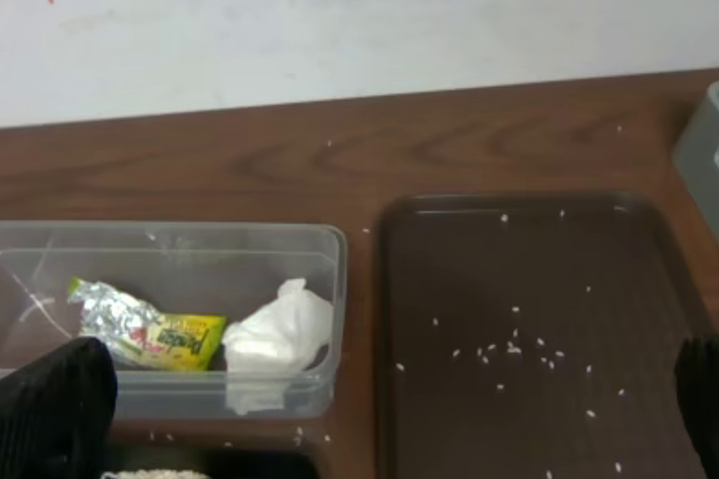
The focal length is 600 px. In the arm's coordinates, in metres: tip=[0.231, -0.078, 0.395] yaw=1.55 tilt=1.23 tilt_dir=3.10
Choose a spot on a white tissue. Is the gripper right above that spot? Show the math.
White tissue: at (274, 344)
Where the gripper would land: below the image
Error right in the image ≈ -0.086 m
Error up in the image ≈ 0.192 m
Image right, in the arm's axes = (cos(yaw), sin(yaw)) = (cos(1.55), sin(1.55)) = (0.021, 1.000)
Image up, in the arm's axes = (-sin(yaw), cos(yaw)) = (-1.000, 0.021)
Move = error right × image right + error up × image up = -0.086 × (0.021, 1.000) + 0.192 × (-1.000, 0.021) = (-0.194, -0.082) m
Target = tip + move = (0.231, -0.078) + (-0.194, -0.082) = (0.037, -0.160) m
Length of the move = √((-0.194)² + (-0.082)²) = 0.211 m
Lined up (within 0.02 m)? 0.211 ≥ 0.02, so no
